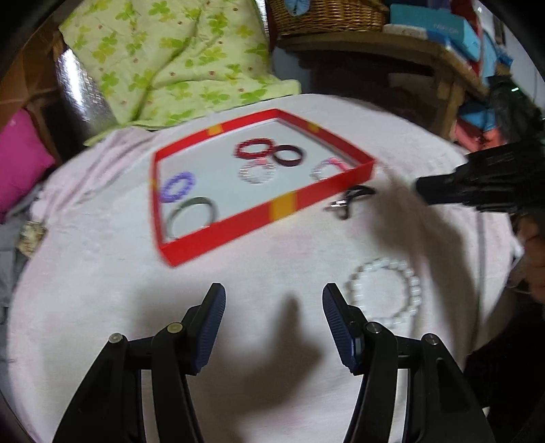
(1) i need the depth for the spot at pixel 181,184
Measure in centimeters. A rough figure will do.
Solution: About 27 centimeters
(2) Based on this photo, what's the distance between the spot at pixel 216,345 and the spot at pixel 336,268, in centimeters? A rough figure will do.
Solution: About 12 centimeters
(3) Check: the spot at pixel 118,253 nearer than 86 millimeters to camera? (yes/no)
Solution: No
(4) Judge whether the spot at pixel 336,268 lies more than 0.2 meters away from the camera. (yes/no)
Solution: No
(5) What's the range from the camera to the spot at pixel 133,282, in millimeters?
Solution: About 182 millimeters
